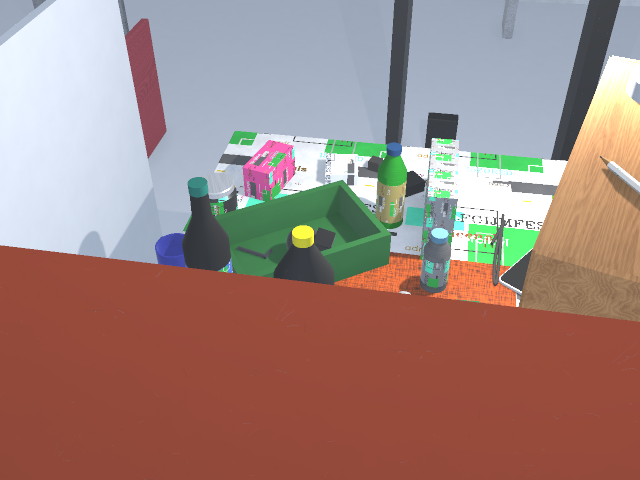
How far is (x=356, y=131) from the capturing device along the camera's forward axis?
10.468ft

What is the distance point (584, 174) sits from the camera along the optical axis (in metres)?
0.796

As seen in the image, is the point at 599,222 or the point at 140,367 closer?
the point at 140,367

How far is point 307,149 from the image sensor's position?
1704 millimetres

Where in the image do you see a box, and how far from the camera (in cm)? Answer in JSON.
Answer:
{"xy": [269, 170], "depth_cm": 149.9}

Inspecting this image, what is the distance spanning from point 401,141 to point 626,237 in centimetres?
245.2

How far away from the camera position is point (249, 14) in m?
4.230

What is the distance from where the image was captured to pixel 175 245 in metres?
1.293

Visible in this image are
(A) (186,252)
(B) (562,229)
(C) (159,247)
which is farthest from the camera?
(C) (159,247)

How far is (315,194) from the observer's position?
144.3 cm

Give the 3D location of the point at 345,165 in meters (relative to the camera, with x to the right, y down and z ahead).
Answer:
(0.058, -0.168, 1.596)

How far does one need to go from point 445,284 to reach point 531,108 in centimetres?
227.9

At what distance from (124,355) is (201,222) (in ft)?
1.640

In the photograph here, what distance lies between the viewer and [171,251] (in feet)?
4.258

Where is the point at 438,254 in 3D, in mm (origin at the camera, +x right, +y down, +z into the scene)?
(211, 26, 1260)

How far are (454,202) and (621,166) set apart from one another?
1.612 ft

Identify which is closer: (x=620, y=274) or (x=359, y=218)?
(x=620, y=274)

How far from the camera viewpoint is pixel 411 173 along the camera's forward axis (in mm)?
1573
